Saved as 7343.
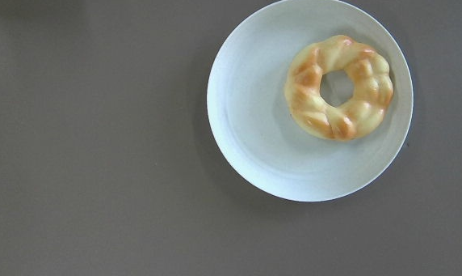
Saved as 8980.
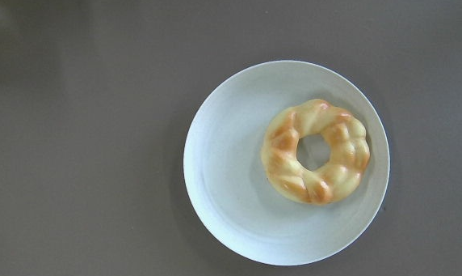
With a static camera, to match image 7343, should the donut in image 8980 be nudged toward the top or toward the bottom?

toward the top

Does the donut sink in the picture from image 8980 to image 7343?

no

